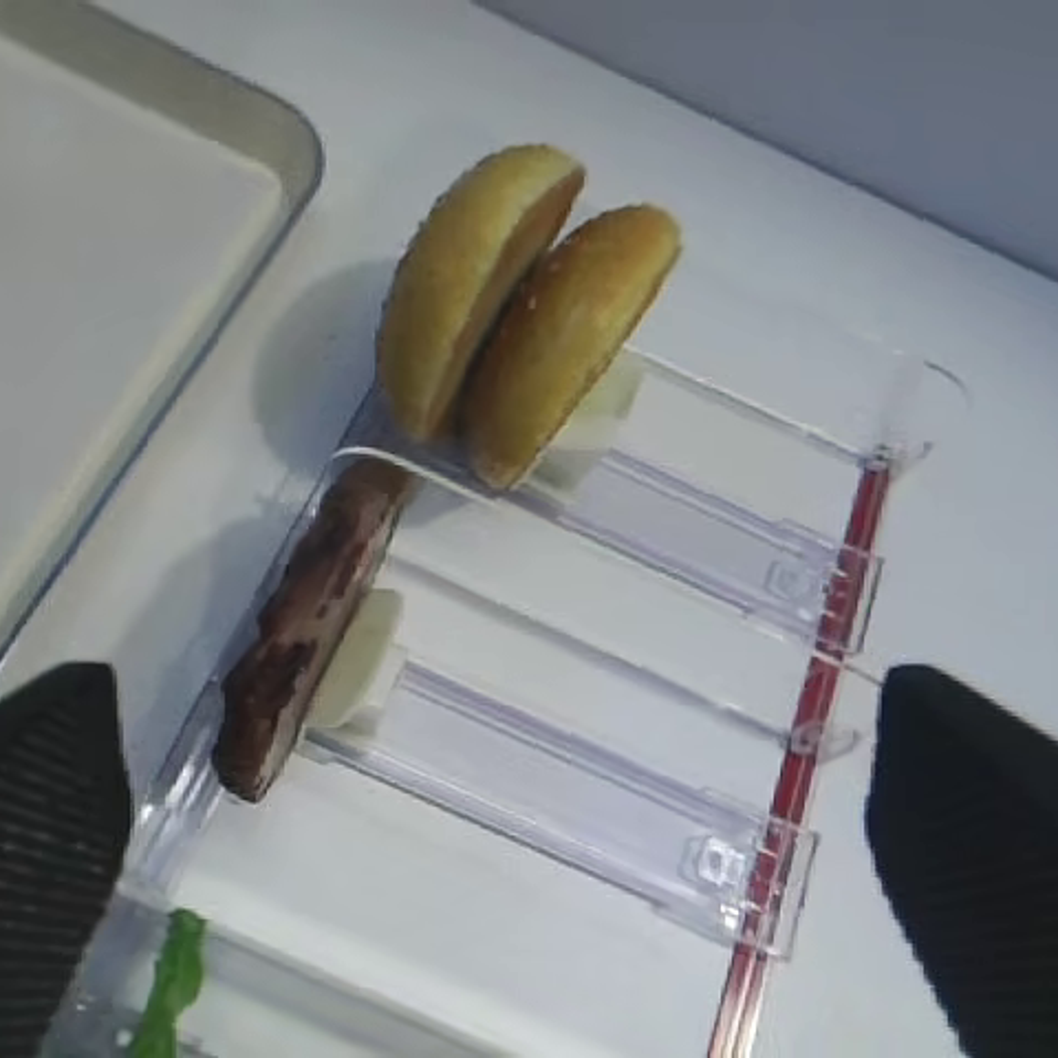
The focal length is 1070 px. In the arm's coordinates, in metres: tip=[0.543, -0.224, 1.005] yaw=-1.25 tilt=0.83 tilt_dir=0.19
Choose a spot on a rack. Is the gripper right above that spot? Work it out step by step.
Rack: at (677, 554)
Where the gripper would land: (391, 921)
Error right in the image ≈ 0.091 m
Error up in the image ≈ 0.117 m
Image right, in the arm's axes = (cos(yaw), sin(yaw)) = (cos(-1.25), sin(-1.25)) = (0.315, -0.949)
Image up, in the arm's axes = (-sin(yaw), cos(yaw)) = (0.949, 0.315)
Move = error right * image right + error up * image up = 0.091 * (0.315, -0.949) + 0.117 * (0.949, 0.315) = (0.140, -0.050) m
Goal = tip + move = (0.543, -0.224) + (0.140, -0.050) = (0.683, -0.274) m
Length of the move = sqrt(0.140^2 + (-0.050)^2) = 0.149 m
Lined up (within 0.02 m)? 0.149 >= 0.02, so no
